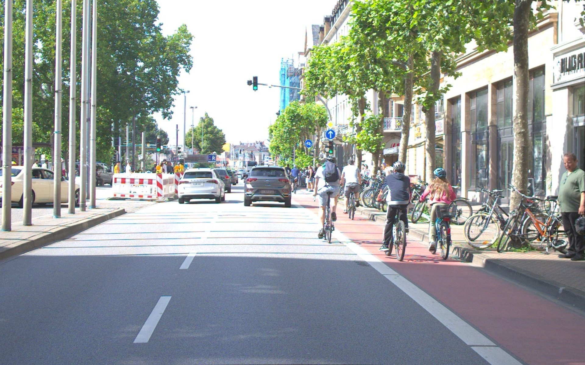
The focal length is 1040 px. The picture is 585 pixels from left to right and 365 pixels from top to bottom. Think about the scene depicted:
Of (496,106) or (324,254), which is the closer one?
(324,254)

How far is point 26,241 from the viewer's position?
60.5ft

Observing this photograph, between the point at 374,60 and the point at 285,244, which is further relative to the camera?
the point at 374,60

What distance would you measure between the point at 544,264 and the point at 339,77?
24.6m

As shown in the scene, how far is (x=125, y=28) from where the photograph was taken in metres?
77.3

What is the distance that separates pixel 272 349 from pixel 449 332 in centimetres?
203

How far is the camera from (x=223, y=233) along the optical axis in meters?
22.9

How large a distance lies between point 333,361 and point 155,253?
379 inches

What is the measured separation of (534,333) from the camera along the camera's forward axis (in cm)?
988

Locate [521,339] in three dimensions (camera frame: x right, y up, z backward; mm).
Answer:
(2084, -1447, -9420)

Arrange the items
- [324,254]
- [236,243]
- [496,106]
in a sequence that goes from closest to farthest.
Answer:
[324,254] → [236,243] → [496,106]

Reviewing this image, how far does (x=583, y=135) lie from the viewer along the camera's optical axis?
98.2 ft

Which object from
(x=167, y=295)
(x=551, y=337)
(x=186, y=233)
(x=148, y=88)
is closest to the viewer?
(x=551, y=337)

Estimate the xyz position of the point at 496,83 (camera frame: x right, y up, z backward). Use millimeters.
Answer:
(7905, 3640, -40094)

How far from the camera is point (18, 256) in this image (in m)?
17.0

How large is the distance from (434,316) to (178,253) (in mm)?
7682

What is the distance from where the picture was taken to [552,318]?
35.8 ft

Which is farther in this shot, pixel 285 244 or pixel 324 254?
pixel 285 244

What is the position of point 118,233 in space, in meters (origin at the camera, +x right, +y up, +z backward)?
(-3.80, -1.21, -23.06)

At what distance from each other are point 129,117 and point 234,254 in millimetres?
61138

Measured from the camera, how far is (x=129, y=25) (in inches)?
3081

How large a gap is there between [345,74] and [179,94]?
37437 millimetres

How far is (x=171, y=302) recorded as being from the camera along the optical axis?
11446 mm
